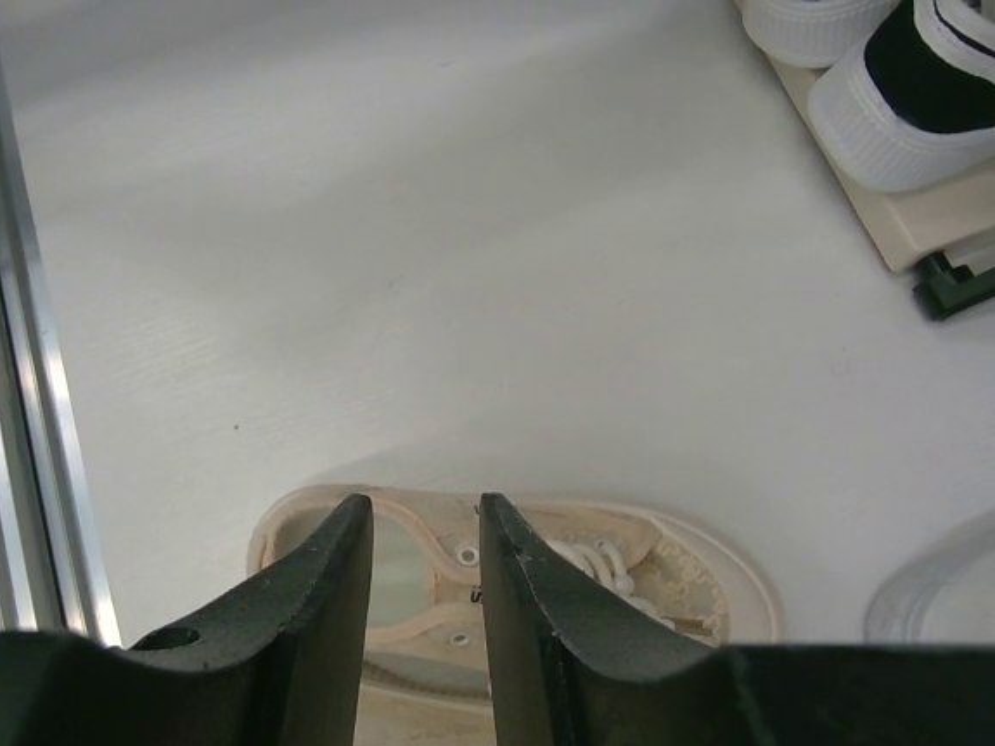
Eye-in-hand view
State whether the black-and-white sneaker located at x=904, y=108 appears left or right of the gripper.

Horizontally, the black-and-white sneaker located at x=904, y=108 is offset from the gripper to the right.

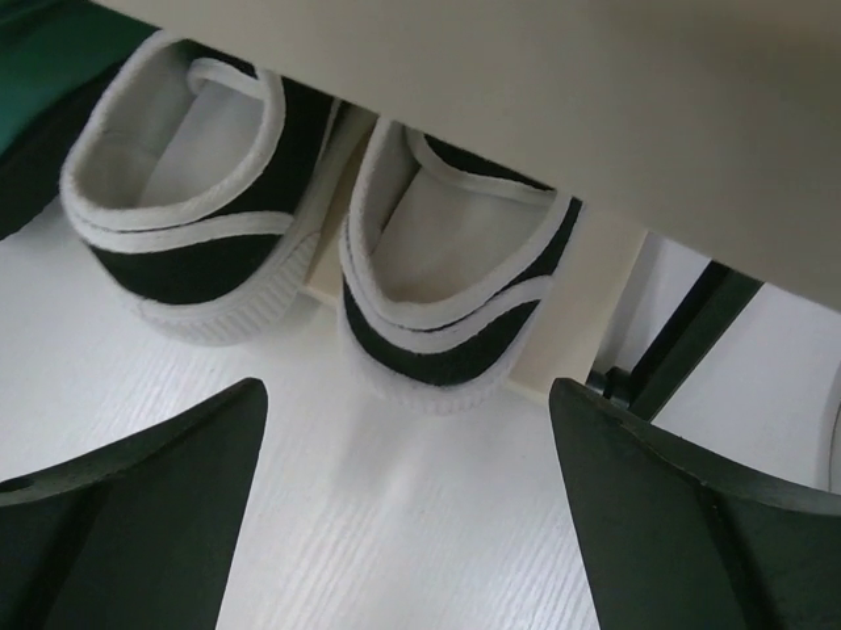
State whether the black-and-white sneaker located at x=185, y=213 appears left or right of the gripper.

Horizontally, the black-and-white sneaker located at x=185, y=213 is offset from the gripper to the left.

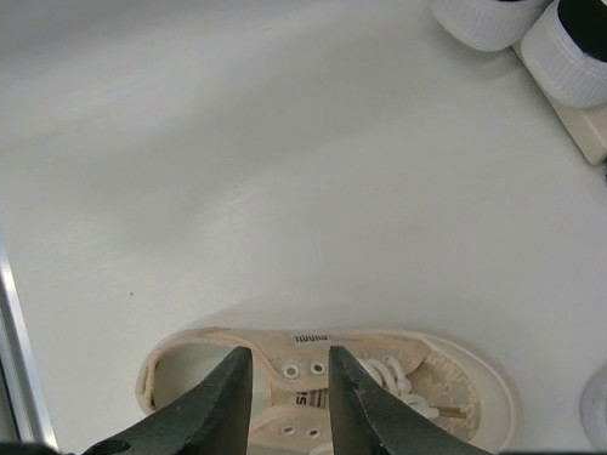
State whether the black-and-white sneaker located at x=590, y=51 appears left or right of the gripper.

Horizontally, the black-and-white sneaker located at x=590, y=51 is offset from the gripper to the right.

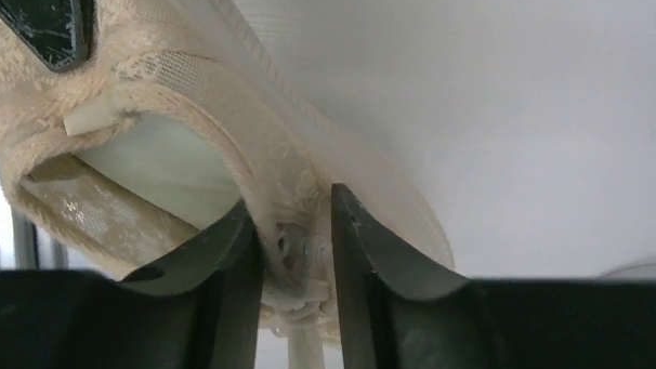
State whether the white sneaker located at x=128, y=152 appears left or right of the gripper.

Horizontally, the white sneaker located at x=128, y=152 is offset from the gripper to the left.

